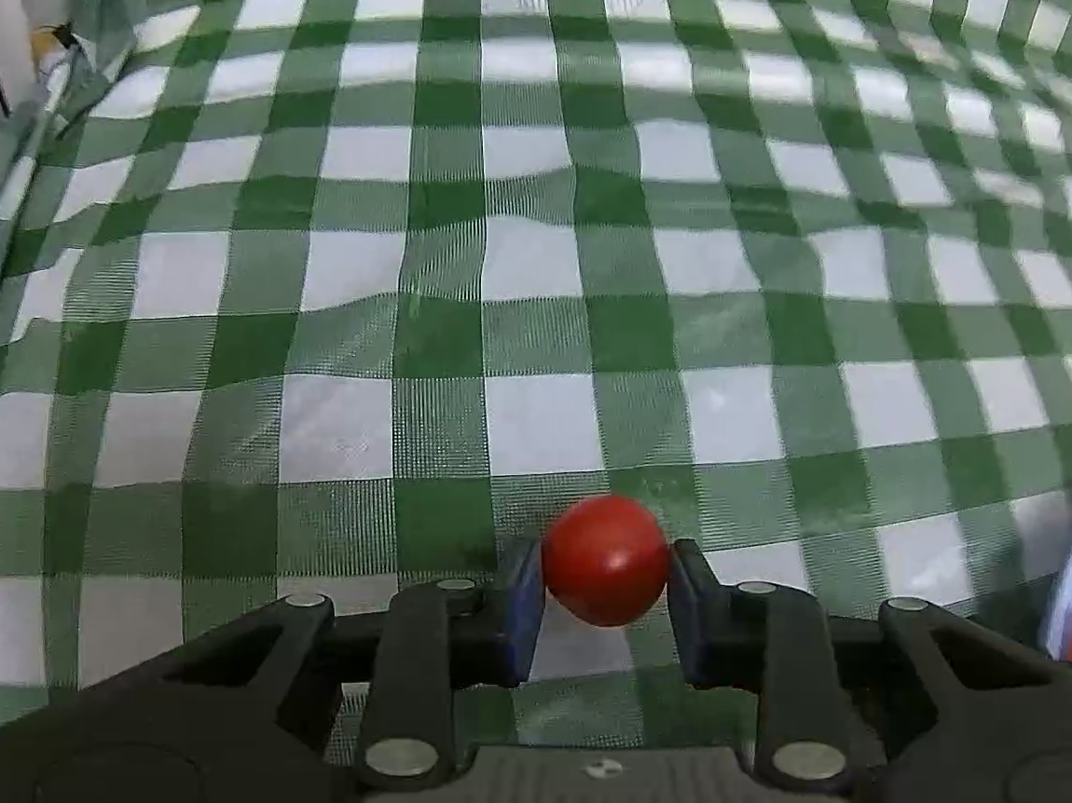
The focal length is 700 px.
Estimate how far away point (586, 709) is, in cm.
17.3
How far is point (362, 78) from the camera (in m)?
0.266
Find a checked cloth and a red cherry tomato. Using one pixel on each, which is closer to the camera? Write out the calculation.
Checked cloth: pixel (848, 168), depth ≈ 29.5 cm
Red cherry tomato: pixel (605, 558), depth ≈ 14.4 cm
Comparison: 14.4 < 29.5
Closer to the camera: red cherry tomato
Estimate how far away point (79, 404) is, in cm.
17.2
